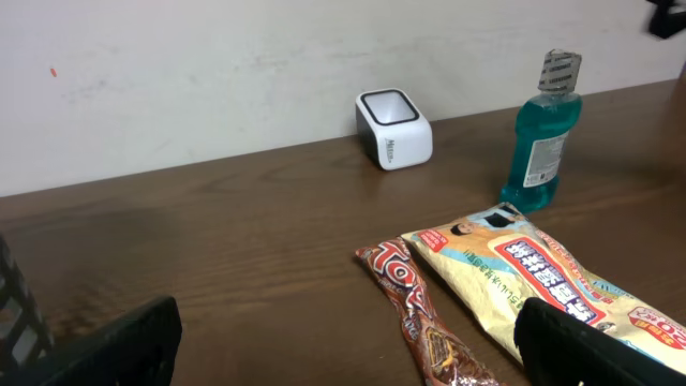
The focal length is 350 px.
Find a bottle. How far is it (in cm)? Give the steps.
Location: (549, 114)
Opposite edges: (516, 122), (566, 138)
Span in pixels = sqrt((566 - 516)**2 + (138 - 122)**2) = 52 px
True span ~ 5.3 cm
Distance from the camera = focal length * true span / span in pixels = 350 * 5.3 / 52 = 35.7 cm
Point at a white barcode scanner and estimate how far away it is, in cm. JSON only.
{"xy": [393, 128], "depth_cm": 50.1}
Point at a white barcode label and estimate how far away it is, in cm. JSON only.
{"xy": [547, 148], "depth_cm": 36.7}
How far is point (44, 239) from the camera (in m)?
0.431
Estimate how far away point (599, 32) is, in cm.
70.0
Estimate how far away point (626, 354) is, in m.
0.063
